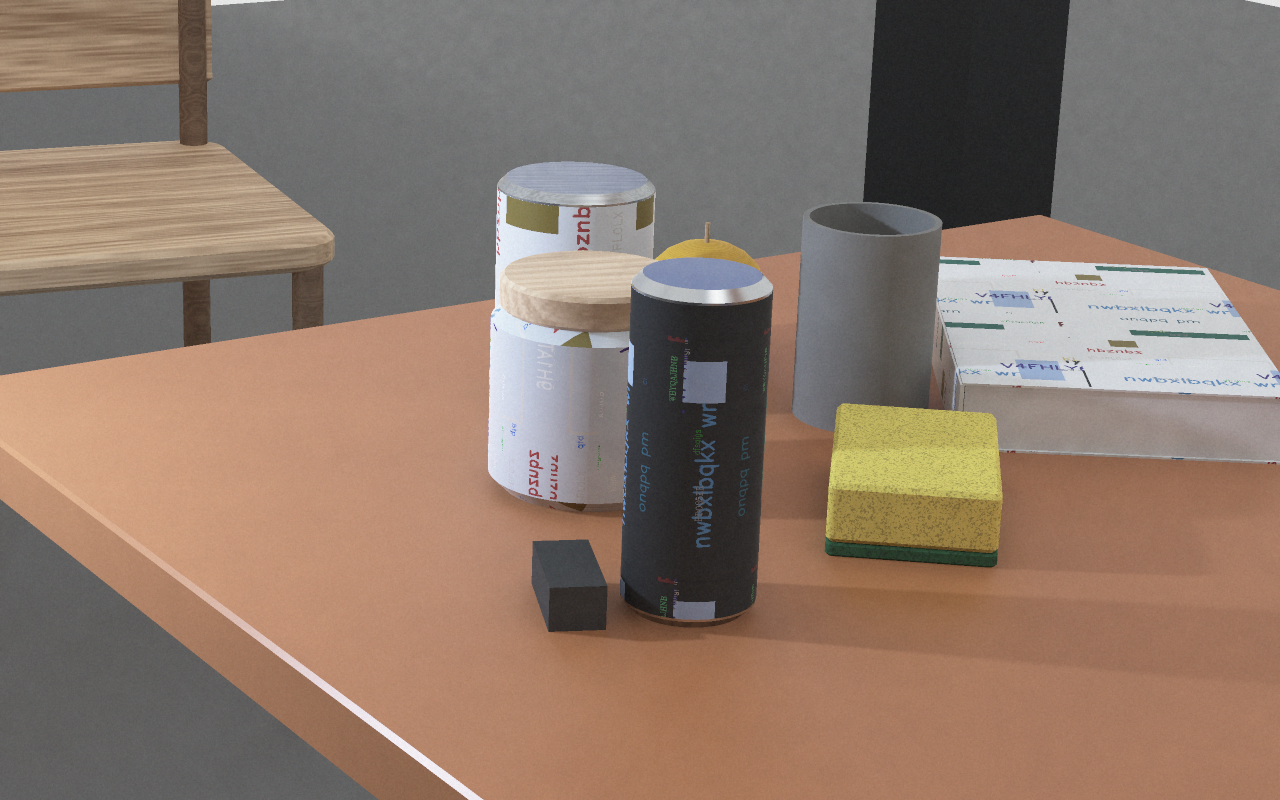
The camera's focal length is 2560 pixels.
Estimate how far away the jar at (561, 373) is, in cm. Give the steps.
Actual size ≈ 11.5 cm
Opposite edges: (543, 506), (579, 251)
Apparent size = √((579 − 543)² + (506 − 251)²) = 258 px
Depth = focal length × actual size / apparent size = 2560 × 11.5 / 258 = 114.1 cm
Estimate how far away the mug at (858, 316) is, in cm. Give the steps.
Actual size ≈ 6.4 cm
Opposite edges: (797, 313), (934, 321)
Apparent size = √((934 − 797)² + (321 − 313)²) = 137 px
Depth = focal length × actual size / apparent size = 2560 × 6.4 / 137 = 119.6 cm
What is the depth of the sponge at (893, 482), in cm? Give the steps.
Actual size ≈ 7.0 cm
Opposite edges: (830, 478), (1001, 491)
Apparent size = √((1001 − 830)² + (491 − 478)²) = 171 px
Depth = focal length × actual size / apparent size = 2560 × 7.0 / 171 = 104.8 cm
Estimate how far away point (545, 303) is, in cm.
106.2
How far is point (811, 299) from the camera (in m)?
1.194
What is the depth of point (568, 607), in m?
0.965
